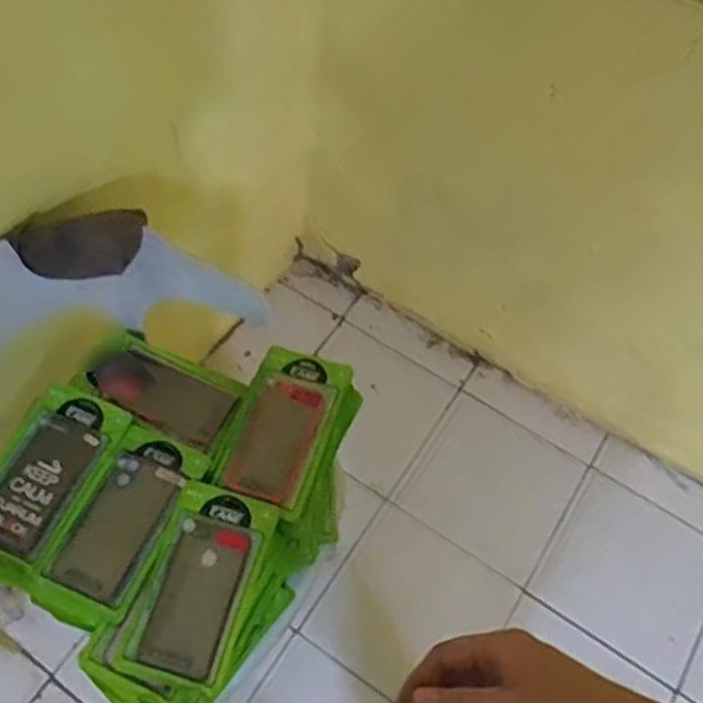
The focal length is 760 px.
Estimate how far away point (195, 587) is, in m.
0.807
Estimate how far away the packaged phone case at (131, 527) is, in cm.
85.6
